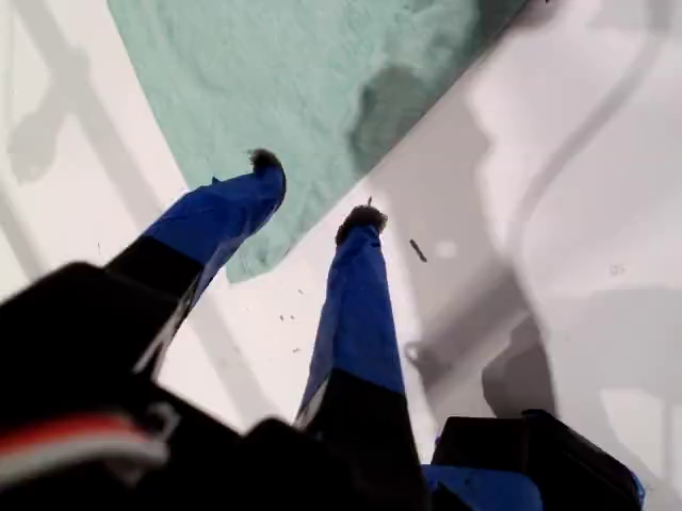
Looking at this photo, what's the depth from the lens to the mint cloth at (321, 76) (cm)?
30.6

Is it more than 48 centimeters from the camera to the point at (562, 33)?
no

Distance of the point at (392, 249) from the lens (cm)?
32.2

